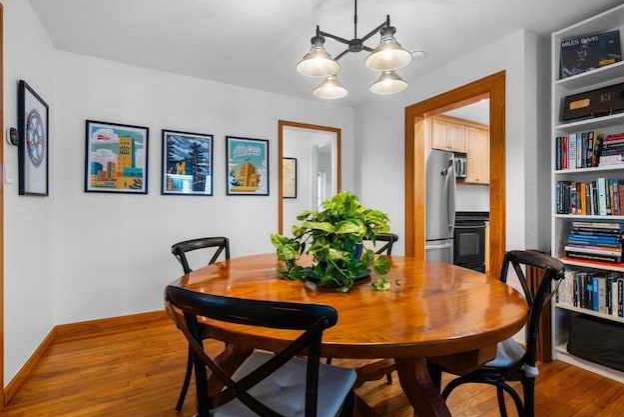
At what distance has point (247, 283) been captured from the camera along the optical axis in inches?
52.3

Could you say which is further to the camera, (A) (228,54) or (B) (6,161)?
(A) (228,54)

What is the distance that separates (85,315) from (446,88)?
12.3ft

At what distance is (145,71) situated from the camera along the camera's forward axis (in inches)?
116

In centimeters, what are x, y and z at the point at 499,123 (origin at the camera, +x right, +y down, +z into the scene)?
(145, -65, 246)

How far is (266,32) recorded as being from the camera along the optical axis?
7.70 feet

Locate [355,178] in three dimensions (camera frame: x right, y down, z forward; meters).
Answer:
(0.57, -0.38, 4.09)

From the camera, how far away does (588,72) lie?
2.07 meters

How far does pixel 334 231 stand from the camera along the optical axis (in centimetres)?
126

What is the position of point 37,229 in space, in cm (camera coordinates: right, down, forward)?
(-191, 15, 221)

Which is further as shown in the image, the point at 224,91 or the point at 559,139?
the point at 224,91

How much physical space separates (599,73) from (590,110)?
0.77 feet

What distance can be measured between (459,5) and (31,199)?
3.07 meters

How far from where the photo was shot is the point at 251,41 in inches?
97.9

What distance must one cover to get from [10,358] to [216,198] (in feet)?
6.22

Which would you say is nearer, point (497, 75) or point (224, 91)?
point (497, 75)

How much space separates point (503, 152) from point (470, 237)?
77.7 inches

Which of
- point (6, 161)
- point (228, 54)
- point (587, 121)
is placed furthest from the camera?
point (228, 54)

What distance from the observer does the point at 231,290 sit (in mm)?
1212

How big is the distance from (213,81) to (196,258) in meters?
1.79

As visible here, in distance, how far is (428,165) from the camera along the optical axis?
362 cm

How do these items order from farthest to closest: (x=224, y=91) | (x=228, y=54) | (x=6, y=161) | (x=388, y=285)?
(x=224, y=91) → (x=228, y=54) → (x=6, y=161) → (x=388, y=285)

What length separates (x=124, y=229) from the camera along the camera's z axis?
2860mm
